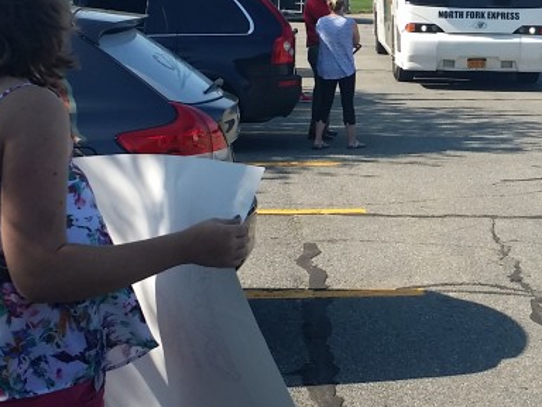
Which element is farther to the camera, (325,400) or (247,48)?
(247,48)

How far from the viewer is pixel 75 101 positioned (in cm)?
608

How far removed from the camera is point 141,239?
9.13 ft

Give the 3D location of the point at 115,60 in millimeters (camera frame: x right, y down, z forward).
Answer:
(-783, -725, 6230)

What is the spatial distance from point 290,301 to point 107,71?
167 centimetres

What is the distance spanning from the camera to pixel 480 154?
40.4 feet

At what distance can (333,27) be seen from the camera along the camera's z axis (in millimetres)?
12258

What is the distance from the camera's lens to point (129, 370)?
316cm

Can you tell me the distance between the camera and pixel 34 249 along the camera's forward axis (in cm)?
248

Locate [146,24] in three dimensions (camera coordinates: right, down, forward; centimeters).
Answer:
(-123, -176, 1212)

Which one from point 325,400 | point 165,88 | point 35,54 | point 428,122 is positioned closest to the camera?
point 35,54

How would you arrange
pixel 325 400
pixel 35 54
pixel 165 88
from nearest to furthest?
pixel 35 54
pixel 325 400
pixel 165 88

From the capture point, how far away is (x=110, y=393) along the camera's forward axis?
10.6 ft

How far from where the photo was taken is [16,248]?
2.48 m

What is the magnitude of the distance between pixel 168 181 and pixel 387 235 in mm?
5893

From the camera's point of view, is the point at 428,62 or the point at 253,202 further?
the point at 428,62

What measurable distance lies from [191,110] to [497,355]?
76.6 inches

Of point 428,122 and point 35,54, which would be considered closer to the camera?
point 35,54

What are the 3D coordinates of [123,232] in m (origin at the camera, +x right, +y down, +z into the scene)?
(-0.34, 0.07, 2.87)

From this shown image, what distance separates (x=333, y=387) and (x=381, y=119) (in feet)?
33.5

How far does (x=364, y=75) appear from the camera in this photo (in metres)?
22.0

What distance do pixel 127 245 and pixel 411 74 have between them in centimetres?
1919

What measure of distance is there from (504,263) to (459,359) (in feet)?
6.45
